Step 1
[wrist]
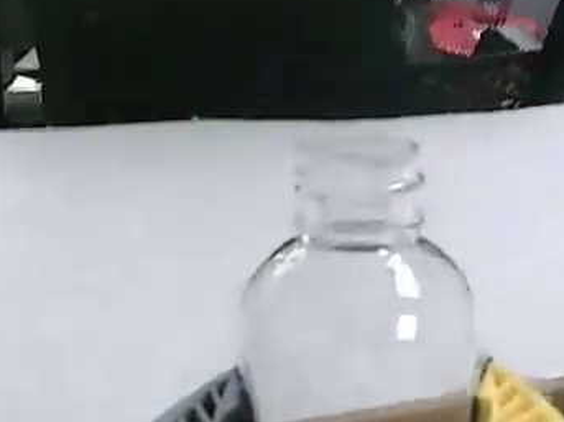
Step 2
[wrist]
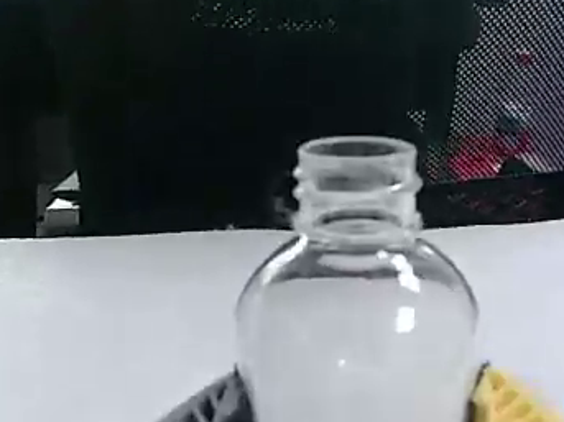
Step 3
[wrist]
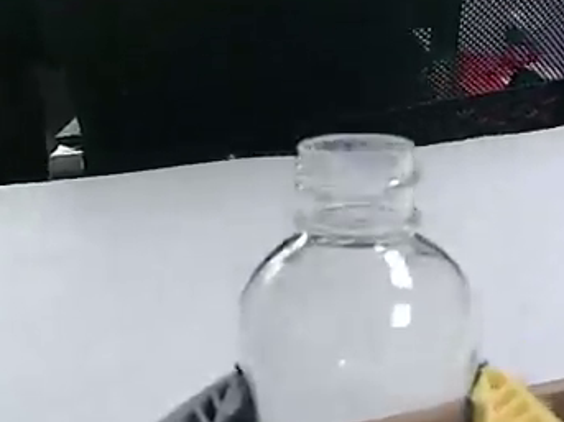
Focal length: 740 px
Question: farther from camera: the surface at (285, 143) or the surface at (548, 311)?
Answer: the surface at (285, 143)

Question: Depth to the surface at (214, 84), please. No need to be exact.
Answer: 22 in

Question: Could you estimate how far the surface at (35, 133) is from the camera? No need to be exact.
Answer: 66 in

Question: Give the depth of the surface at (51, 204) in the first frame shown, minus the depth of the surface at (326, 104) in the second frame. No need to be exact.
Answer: -9 in

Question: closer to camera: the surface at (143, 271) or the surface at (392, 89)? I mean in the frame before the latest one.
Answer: the surface at (143, 271)

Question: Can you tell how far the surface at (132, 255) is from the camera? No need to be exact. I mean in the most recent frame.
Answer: 13 in

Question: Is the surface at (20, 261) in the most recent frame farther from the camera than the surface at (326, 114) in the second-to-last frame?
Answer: no

